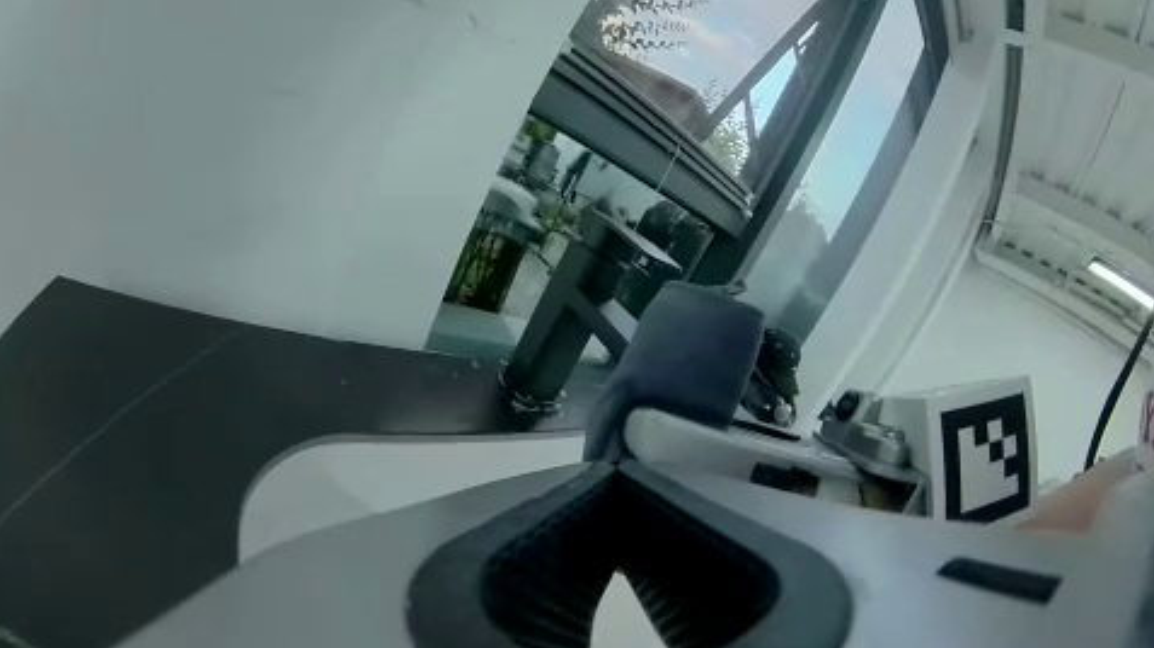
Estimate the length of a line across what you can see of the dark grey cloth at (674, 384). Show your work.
Real size ≈ 5.8 cm
Edges: (623, 356), (731, 416)
Size in the image = √((731 − 623)² + (416 − 356)²) = 124 px
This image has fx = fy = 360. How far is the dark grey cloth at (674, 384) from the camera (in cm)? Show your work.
Depth = focal length × real size ÷ size in the image = 360 × 5.8 ÷ 124 = 16.8 cm
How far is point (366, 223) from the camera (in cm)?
26.0
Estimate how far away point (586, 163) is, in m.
0.761
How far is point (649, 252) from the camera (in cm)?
25.5
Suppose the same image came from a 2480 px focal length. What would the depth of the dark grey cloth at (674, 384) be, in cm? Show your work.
Depth = focal length × real size ÷ size in the image = 2480 × 5.8 ÷ 124 = 116.0 cm
